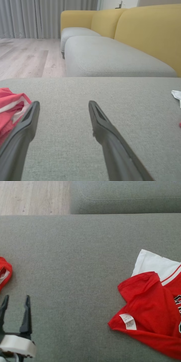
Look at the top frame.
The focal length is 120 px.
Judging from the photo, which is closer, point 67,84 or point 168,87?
point 67,84

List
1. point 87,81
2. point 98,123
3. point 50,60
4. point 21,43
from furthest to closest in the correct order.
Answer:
1. point 21,43
2. point 50,60
3. point 87,81
4. point 98,123

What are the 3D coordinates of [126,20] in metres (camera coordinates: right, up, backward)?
(0.366, 0.728, -1.391)

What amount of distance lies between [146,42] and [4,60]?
169.6 cm

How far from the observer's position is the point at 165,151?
227 millimetres

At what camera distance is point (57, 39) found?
3255 mm

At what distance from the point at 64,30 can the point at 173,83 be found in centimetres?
229.5

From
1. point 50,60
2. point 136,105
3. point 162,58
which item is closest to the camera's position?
point 136,105

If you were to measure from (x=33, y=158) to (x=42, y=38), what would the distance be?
3.721 metres

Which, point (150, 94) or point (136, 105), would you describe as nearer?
point (136, 105)

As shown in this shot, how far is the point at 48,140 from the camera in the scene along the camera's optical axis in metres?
0.205

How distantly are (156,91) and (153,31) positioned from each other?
799mm

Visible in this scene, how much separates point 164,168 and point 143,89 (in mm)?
237

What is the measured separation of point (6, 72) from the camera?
1.235 meters

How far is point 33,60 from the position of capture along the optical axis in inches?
65.17

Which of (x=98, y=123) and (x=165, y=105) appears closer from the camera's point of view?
(x=98, y=123)

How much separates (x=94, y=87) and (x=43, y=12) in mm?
3532

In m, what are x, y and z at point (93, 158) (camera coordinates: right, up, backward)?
(0.006, -0.107, -0.194)

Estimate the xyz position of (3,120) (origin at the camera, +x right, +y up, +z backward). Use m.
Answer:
(-0.141, -0.050, -0.175)

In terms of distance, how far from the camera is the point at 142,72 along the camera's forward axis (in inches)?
27.47

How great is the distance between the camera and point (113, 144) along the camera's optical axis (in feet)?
0.228

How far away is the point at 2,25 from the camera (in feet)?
9.405

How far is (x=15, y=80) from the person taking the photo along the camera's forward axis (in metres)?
0.395
